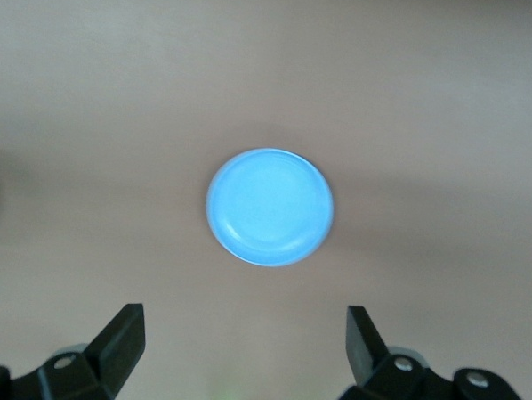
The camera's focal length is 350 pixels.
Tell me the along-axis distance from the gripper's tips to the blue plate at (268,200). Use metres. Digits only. 0.408
